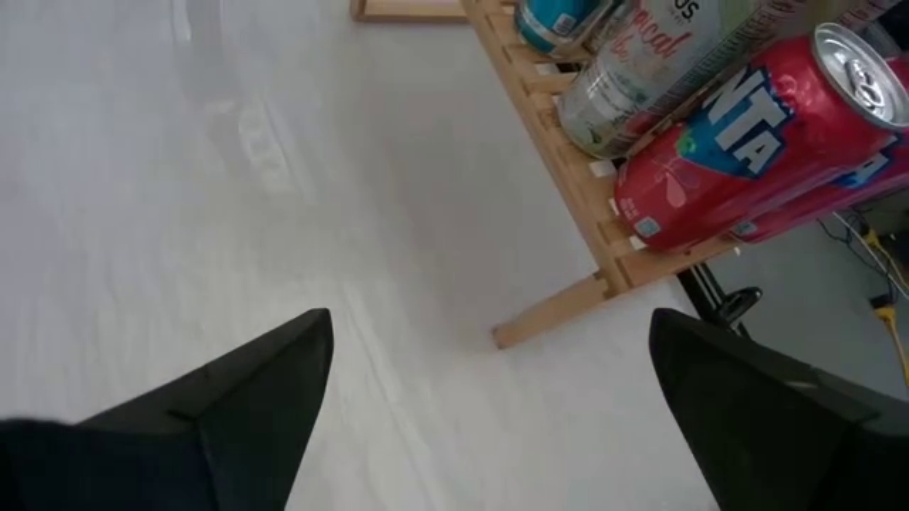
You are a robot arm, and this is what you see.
Tell me the end-effector-frame translation to the red can at 882,175.
(A) 8.2 in left, then 0.5 in up, then 5.5 in forward
(B) 8.2 in right, then 0.5 in up, then 5.5 in forward
(B) 8.2 in right, then 0.5 in up, then 5.5 in forward
Fingertips to the blue can at 550,27, what's the distance?
(A) 10.0 in
(B) 5.8 in
(C) 17.4 in
(A) 10.0 in
